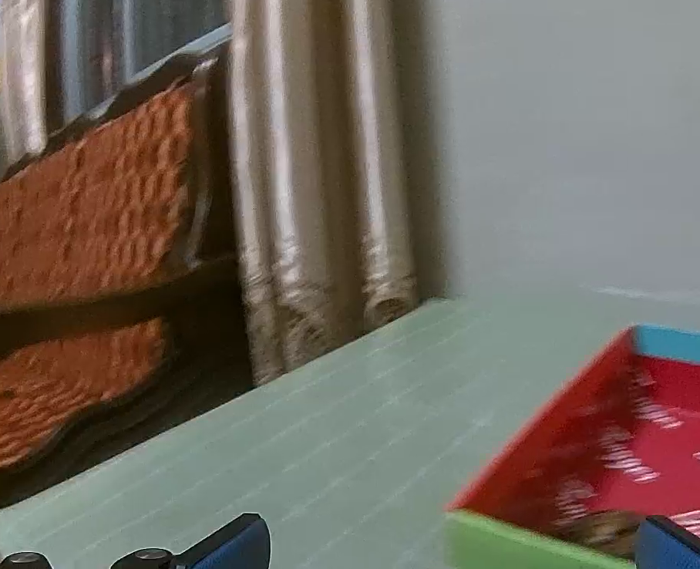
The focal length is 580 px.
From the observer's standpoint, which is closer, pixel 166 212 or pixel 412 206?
pixel 412 206

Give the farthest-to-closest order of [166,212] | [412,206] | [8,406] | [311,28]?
1. [8,406]
2. [166,212]
3. [412,206]
4. [311,28]

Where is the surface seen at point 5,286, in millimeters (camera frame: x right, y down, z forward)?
(-1012, -37, 1471)

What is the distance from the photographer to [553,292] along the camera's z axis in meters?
0.65

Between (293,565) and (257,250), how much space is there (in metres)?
0.49

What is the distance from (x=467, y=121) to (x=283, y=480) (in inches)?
20.02

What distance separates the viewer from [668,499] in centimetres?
24.7

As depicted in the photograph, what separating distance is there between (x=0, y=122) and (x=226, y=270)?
170.1cm

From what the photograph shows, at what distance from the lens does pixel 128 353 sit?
875 millimetres

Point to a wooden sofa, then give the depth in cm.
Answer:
(70, 281), 108.7 cm

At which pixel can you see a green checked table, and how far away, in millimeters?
[332,435], 371 millimeters

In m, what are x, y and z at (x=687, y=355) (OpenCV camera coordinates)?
(0.217, 0.040, 0.326)

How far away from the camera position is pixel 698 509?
23.2 cm

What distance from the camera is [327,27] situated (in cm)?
67.2

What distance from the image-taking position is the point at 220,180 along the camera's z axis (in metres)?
0.80

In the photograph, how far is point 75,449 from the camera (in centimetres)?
66.4

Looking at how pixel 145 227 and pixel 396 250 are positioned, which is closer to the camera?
pixel 396 250

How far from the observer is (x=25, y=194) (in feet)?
4.66

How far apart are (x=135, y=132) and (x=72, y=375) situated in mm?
493

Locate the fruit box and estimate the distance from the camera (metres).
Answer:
[687,466], 0.271 metres
